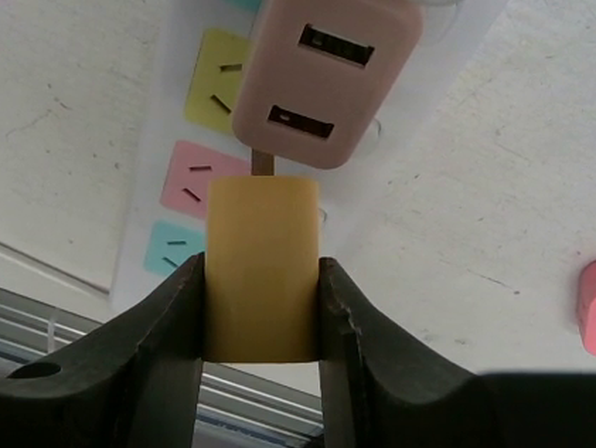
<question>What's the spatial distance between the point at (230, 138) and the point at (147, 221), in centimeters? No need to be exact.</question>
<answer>around 6 centimeters</answer>
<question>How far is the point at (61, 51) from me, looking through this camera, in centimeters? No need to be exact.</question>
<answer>around 19 centimeters</answer>
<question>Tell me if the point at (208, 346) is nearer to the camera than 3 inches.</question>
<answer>no</answer>
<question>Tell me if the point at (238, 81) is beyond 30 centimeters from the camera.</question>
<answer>no</answer>
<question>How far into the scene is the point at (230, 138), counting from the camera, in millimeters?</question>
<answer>around 170 millimeters</answer>
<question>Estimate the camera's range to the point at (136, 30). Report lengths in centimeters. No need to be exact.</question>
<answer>around 18 centimeters</answer>
